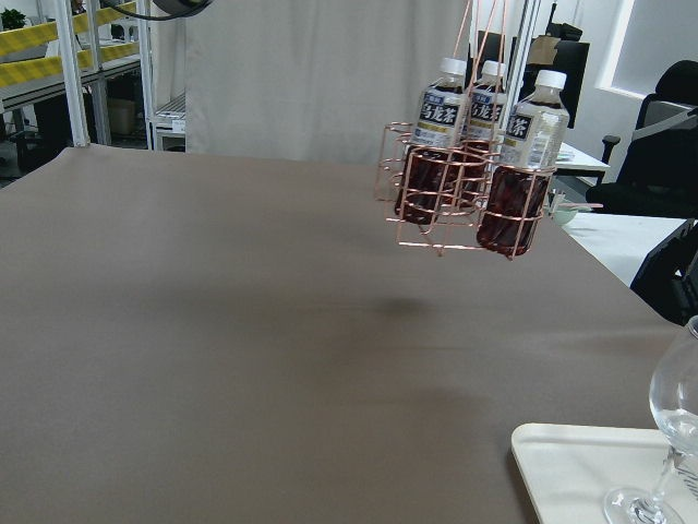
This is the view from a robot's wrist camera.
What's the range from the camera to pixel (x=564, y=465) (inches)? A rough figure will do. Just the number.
20
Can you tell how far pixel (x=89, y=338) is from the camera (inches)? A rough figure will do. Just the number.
24
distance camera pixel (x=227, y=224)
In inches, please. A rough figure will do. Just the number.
38
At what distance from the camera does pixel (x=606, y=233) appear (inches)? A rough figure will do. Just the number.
55
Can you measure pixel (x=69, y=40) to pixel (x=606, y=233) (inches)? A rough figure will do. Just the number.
59
